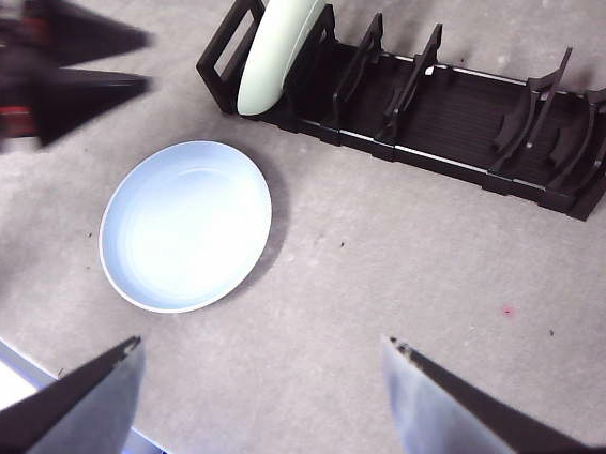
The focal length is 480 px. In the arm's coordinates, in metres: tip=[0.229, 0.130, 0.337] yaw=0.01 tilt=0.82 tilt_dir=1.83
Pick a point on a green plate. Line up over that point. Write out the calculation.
Green plate: pixel (278, 49)
Spot straight below the gripper: (362, 433)
Gap right in the picture ≈ -0.040 m
Gap up in the picture ≈ 0.303 m
Picture right, in the arm's axes = (cos(yaw), sin(yaw)) = (cos(0.01), sin(0.01)) = (1.000, 0.010)
Picture up, in the arm's axes = (-sin(yaw), cos(yaw)) = (-0.010, 1.000)
Move = gap right × picture right + gap up × picture up = -0.040 × (1.000, 0.010) + 0.303 × (-0.010, 1.000) = (-0.043, 0.303) m
Goal = tip + move = (0.229, 0.130) + (-0.043, 0.303) = (0.186, 0.433) m
Length of the move = √((-0.043)² + 0.303²) = 0.306 m
Already lined up (within 0.02 m)? 0.306 ≥ 0.02, so no
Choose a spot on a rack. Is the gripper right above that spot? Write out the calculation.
Rack: pixel (423, 106)
Spot straight below the gripper: (362, 433)
Gap right in the picture ≈ 0.085 m
Gap up in the picture ≈ 0.315 m
Picture right, in the arm's axes = (cos(yaw), sin(yaw)) = (cos(0.01), sin(0.01)) = (1.000, 0.010)
Picture up, in the arm's axes = (-sin(yaw), cos(yaw)) = (-0.010, 1.000)
Move = gap right × picture right + gap up × picture up = 0.085 × (1.000, 0.010) + 0.315 × (-0.010, 1.000) = (0.082, 0.316) m
Goal = tip + move = (0.229, 0.130) + (0.082, 0.316) = (0.311, 0.446) m
Length of the move = √(0.082² + 0.316²) = 0.326 m
Lined up (within 0.02 m)? 0.326 ≥ 0.02, so no
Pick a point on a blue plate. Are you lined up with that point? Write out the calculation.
Blue plate: pixel (187, 226)
Spot straight below the gripper: (362, 433)
Gap right in the picture ≈ -0.177 m
Gap up in the picture ≈ 0.217 m
Picture right, in the arm's axes = (cos(yaw), sin(yaw)) = (cos(0.01), sin(0.01)) = (1.000, 0.010)
Picture up, in the arm's axes = (-sin(yaw), cos(yaw)) = (-0.010, 1.000)
Move = gap right × picture right + gap up × picture up = -0.177 × (1.000, 0.010) + 0.217 × (-0.010, 1.000) = (-0.179, 0.215) m
Goal = tip + move = (0.229, 0.130) + (-0.179, 0.215) = (0.050, 0.345) m
Length of the move = √((-0.179)² + 0.215²) = 0.280 m
Lined up (within 0.02 m)? 0.280 ≥ 0.02, so no
